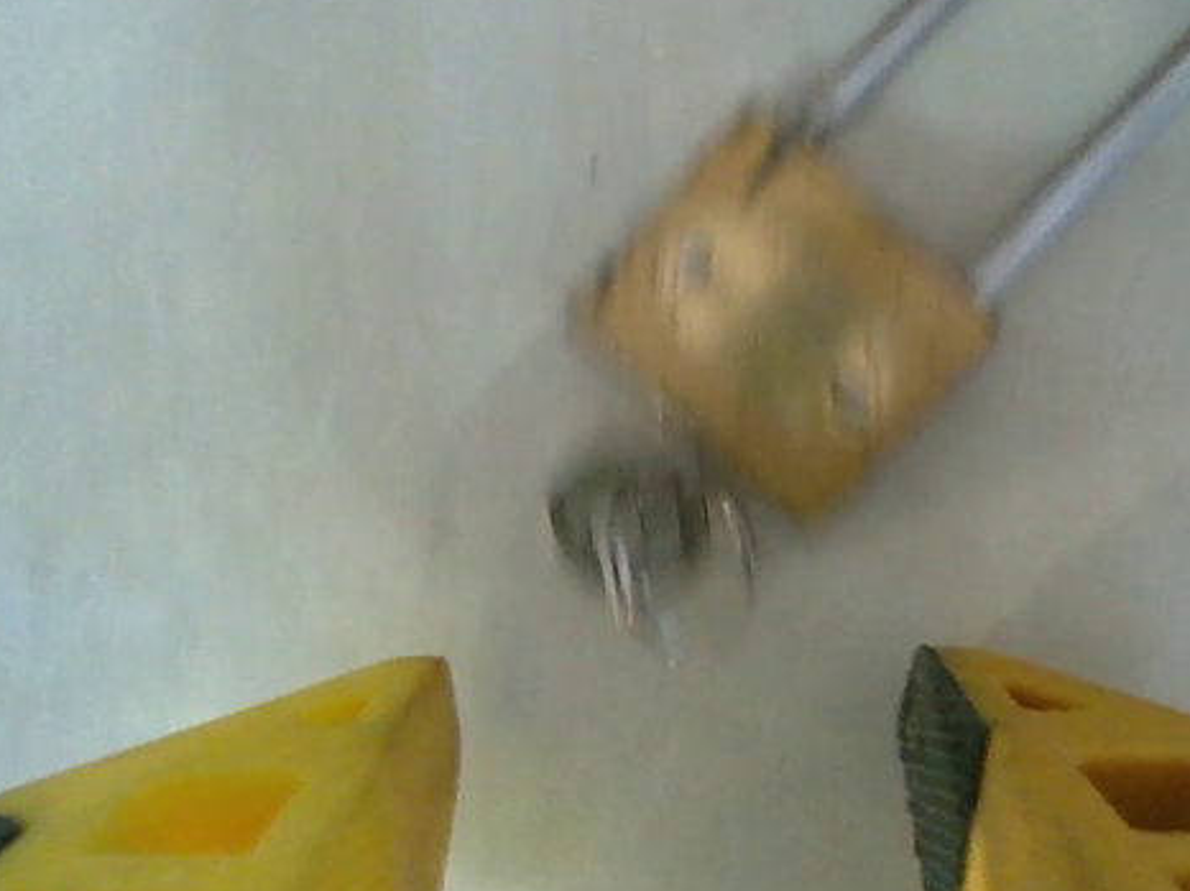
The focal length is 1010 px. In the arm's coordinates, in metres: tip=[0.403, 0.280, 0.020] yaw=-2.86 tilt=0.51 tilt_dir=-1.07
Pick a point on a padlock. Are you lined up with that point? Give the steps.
Padlock: pixel (787, 333)
Spot straight below the gripper: (689, 692)
Gap right in the image ≈ 0.010 m
Gap up in the image ≈ 0.035 m
Image right, in the arm's axes = (cos(yaw), sin(yaw)) = (cos(-2.86), sin(-2.86)) = (-0.961, -0.278)
Image up, in the arm's axes = (-sin(yaw), cos(yaw)) = (0.278, -0.961)
Move = gap right * image right + gap up * image up = 0.010 * (-0.961, -0.278) + 0.035 * (0.278, -0.961) = (0.000, -0.036) m
Target = tip + move = (0.403, 0.280) + (0.000, -0.036) = (0.403, 0.244) m
Length of the move = sqrt(0.000^2 + (-0.036)^2) = 0.036 m
Lined up (within 0.02 m)? 0.036 >= 0.02, so no
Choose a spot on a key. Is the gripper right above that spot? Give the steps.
Key: pixel (649, 534)
Spot straight below the gripper: (689, 692)
Gap right in the image ≈ -0.004 m
Gap up in the image ≈ 0.016 m
Image right, in the arm's axes = (cos(yaw), sin(yaw)) = (cos(-2.86), sin(-2.86)) = (-0.961, -0.278)
Image up, in the arm's axes = (-sin(yaw), cos(yaw)) = (0.278, -0.961)
Move = gap right * image right + gap up * image up = -0.004 * (-0.961, -0.278) + 0.016 * (0.278, -0.961) = (0.008, -0.014) m
Target = tip + move = (0.403, 0.280) + (0.008, -0.014) = (0.411, 0.266) m
Length of the move = sqrt(0.008^2 + (-0.014)^2) = 0.016 m
Lined up (within 0.02 m)? 0.016 < 0.02, so yes
